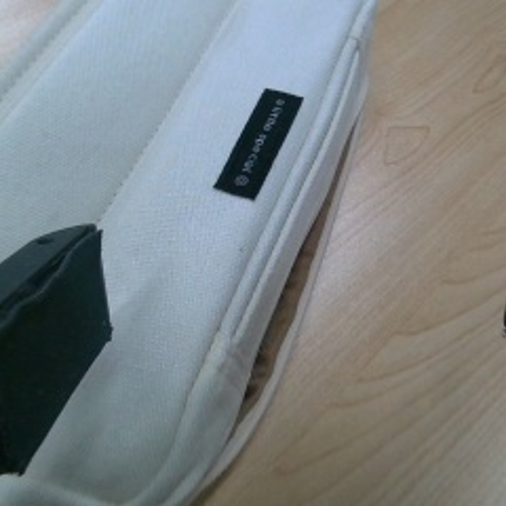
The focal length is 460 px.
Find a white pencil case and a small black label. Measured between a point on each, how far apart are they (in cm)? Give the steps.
White pencil case: pixel (159, 125), depth ≈ 13.9 cm
Small black label: pixel (258, 146), depth ≈ 13.2 cm
Difference in the image plane ≈ 3.2 cm
Depth difference = 13.9 − 13.2 = 0.7 cm
Total distance = √(difference in the image plane² + depth difference²) = √(3.2² + 0.7²) = 3.3 cm
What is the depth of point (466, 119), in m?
0.213
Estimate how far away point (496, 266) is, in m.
0.182
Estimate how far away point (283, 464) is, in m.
0.140
